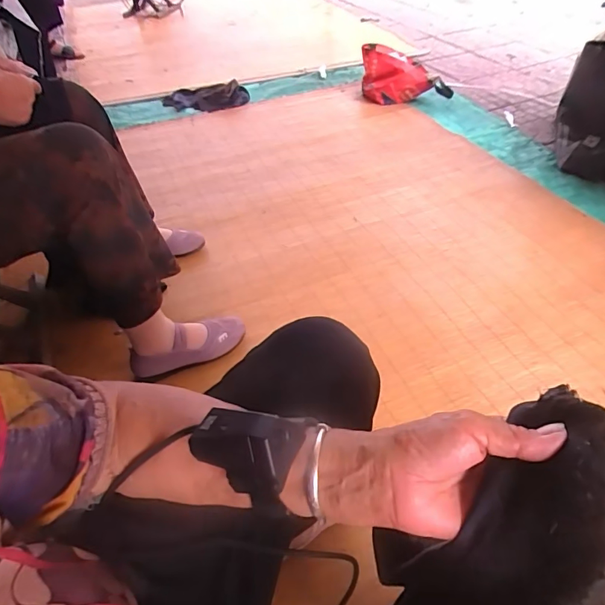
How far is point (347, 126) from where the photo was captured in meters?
1.608

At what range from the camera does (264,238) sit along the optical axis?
1.174 metres

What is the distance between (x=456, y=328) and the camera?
3.045 ft

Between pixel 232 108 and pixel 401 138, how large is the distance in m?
0.688

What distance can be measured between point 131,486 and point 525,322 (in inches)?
34.50

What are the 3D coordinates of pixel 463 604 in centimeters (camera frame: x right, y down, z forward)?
(10.3, 19.4, 28.2)

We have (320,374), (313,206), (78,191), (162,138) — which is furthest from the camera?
(162,138)

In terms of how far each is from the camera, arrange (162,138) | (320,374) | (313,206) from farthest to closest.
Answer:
(162,138), (313,206), (320,374)

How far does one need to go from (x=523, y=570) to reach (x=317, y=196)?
1149 millimetres

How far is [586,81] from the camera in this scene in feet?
4.218

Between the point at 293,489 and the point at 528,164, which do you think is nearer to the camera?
the point at 293,489

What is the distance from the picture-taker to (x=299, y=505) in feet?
0.891

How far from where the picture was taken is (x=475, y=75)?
6.371ft

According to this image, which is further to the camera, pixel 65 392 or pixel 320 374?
pixel 320 374

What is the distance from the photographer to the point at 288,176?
4.559 ft

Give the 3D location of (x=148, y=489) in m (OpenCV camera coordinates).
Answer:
(-0.112, 0.136, 0.318)

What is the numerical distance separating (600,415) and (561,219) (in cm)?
111.4

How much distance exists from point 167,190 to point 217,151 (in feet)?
0.888

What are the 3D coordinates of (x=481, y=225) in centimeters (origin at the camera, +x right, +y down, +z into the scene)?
(47.6, -20.6, 116.7)

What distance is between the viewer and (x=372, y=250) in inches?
43.33

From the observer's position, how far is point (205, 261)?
1117 millimetres

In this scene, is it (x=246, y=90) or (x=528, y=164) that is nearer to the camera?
(x=528, y=164)

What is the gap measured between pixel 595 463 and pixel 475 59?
2330 millimetres
